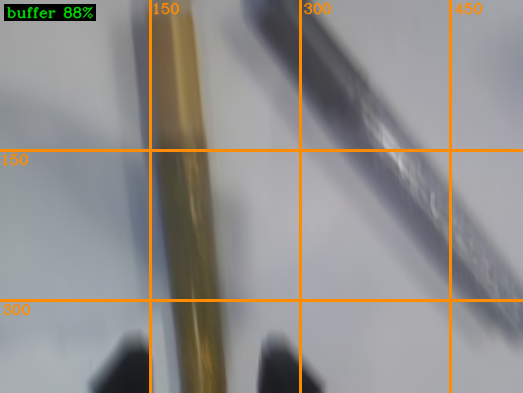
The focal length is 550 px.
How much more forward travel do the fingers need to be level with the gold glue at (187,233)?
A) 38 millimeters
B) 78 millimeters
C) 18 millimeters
A) 38 millimeters
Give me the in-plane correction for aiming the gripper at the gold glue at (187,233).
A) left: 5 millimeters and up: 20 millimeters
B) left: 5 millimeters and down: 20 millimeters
A) left: 5 millimeters and up: 20 millimeters
